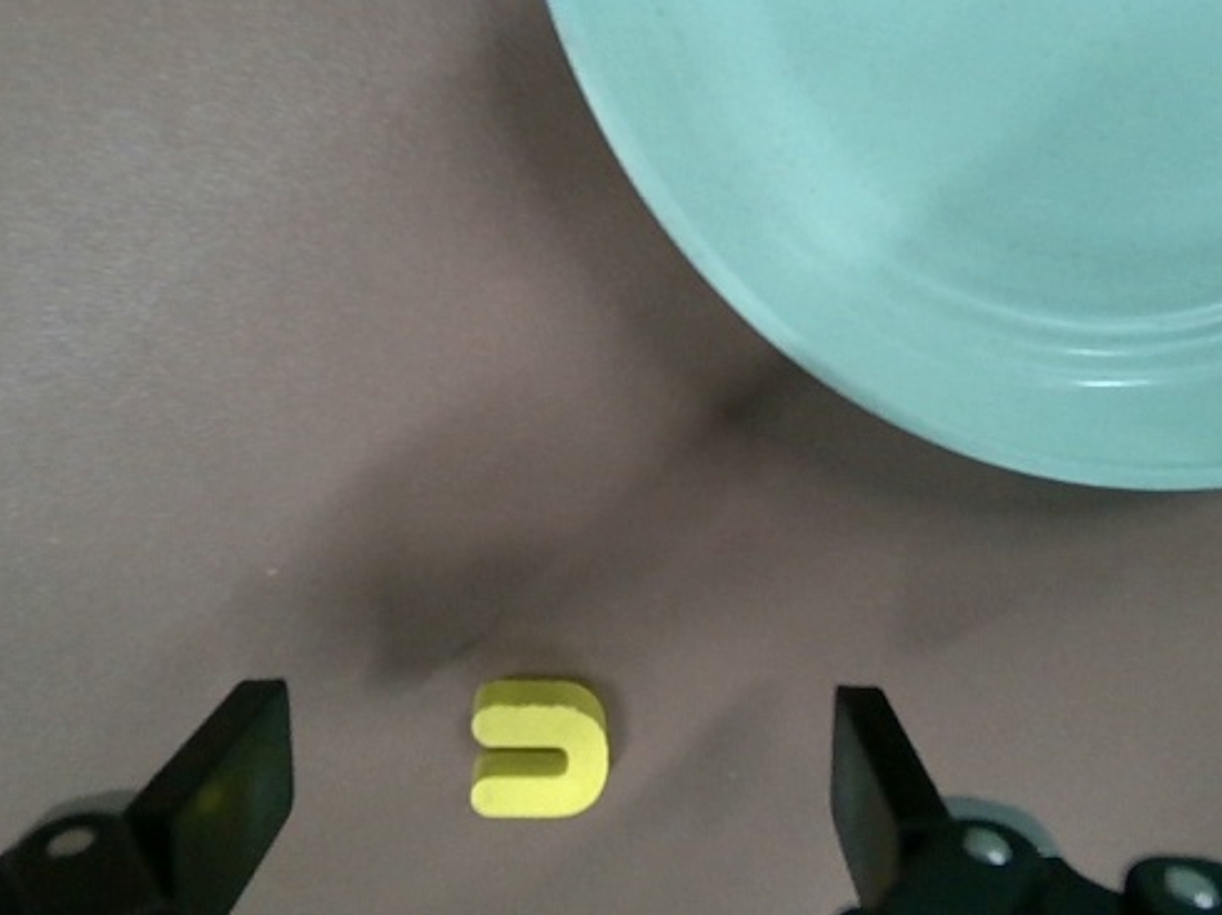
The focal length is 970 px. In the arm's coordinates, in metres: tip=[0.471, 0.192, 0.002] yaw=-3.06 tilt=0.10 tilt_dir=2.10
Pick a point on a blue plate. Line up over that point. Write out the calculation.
Blue plate: pixel (1008, 71)
Spot straight below the gripper: (571, 690)
Offset right in the picture ≈ 0.071 m
Offset up in the picture ≈ 0.105 m
Picture right, in the arm's axes = (cos(yaw), sin(yaw)) = (cos(-3.06), sin(-3.06)) = (-0.997, -0.082)
Picture up, in the arm's axes = (-sin(yaw), cos(yaw)) = (0.082, -0.997)
Move = offset right * picture right + offset up * picture up = 0.071 * (-0.997, -0.082) + 0.105 * (0.082, -0.997) = (-0.062, -0.111) m
Target = tip + move = (0.471, 0.192) + (-0.062, -0.111) = (0.409, 0.081) m
Length of the move = sqrt((-0.062)^2 + (-0.111)^2) = 0.127 m
Lined up already (within 0.02 m)? 0.127 >= 0.02, so no
